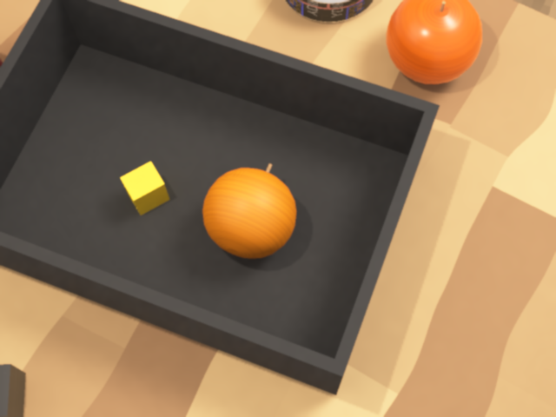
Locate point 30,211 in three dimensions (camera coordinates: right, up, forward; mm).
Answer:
(-187, -2, 616)

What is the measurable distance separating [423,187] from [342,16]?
0.159 metres

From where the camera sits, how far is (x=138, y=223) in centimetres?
61.1

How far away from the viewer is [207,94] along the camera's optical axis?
651mm

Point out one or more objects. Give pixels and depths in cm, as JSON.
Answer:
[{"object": "block", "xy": [145, 188], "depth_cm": 58.9}]

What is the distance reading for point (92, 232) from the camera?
609 mm

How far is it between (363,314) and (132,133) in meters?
0.246

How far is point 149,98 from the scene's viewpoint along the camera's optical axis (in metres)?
0.650

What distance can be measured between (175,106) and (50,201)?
0.121 m

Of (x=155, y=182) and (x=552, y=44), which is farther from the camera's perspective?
(x=552, y=44)

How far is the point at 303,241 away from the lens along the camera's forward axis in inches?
23.81

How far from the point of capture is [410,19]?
0.605m

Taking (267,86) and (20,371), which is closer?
(20,371)

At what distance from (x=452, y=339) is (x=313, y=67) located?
0.711 feet

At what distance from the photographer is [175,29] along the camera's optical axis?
58.9 cm

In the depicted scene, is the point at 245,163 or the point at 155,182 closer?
the point at 155,182

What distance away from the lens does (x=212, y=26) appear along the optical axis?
67.8cm

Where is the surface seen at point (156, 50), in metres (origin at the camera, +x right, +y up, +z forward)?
(-0.094, 0.122, 0.629)
